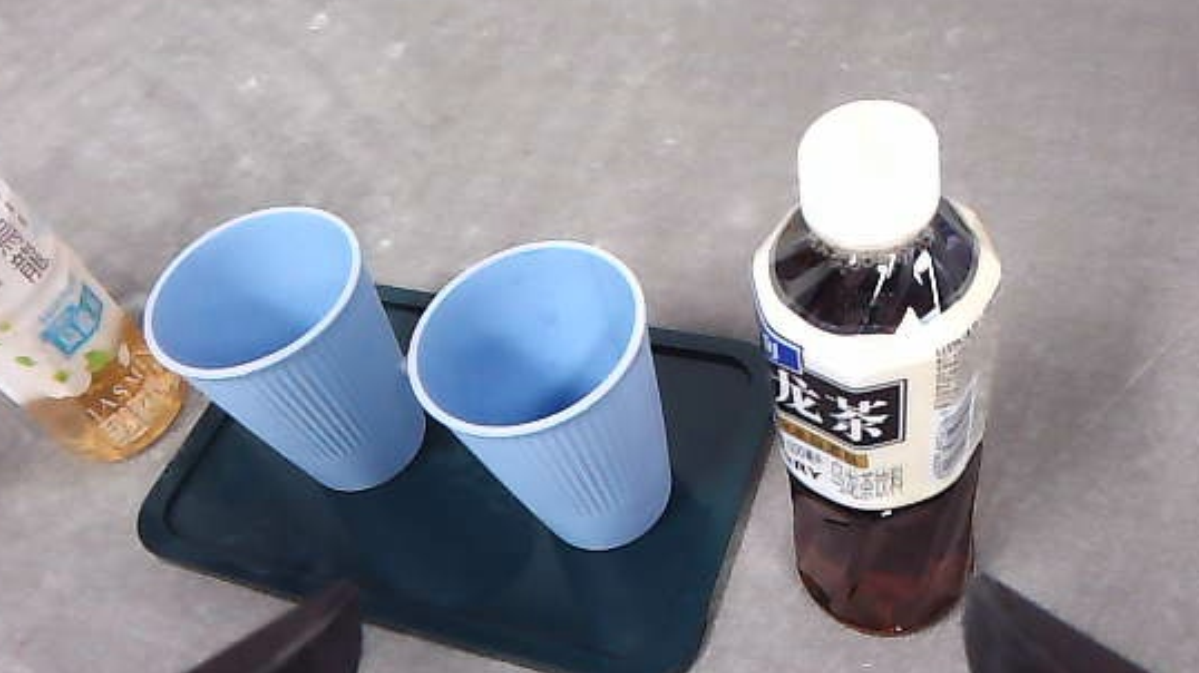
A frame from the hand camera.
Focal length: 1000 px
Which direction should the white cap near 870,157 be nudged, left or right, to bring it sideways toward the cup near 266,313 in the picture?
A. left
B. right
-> A. left
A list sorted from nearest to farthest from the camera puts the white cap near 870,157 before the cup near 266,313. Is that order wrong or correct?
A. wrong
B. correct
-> B. correct
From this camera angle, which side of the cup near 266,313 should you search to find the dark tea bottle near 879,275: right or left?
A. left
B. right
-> B. right
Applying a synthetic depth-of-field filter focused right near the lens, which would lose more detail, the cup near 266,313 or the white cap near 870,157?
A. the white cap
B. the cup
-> B. the cup
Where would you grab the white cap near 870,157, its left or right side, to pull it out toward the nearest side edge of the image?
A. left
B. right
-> B. right
